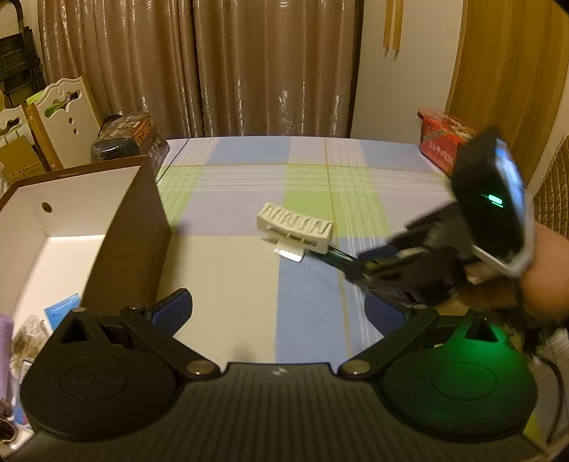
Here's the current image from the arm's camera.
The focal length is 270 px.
As seen in the photo, which lies farther from the camera: point column 120, row 288 or point column 243, row 279?
point column 243, row 279

As seen in the photo, which lies farther from the camera: point column 307, row 193 or point column 76, row 169?
point column 307, row 193

As seen in the photo, which lies farther from the camera: point column 222, row 18 or point column 416, row 103?
point column 222, row 18

Could you work out the distance between point column 307, row 193 and point column 243, row 279? Answer in inches.
6.9

depth from camera for point column 192, row 70
Answer in inches.
44.9

Distance from point column 416, row 103 to point column 76, row 169? Answer in inches.
32.9

In the actual world, point column 192, row 70 is how far from point column 120, row 288? Answer in inches.
51.8

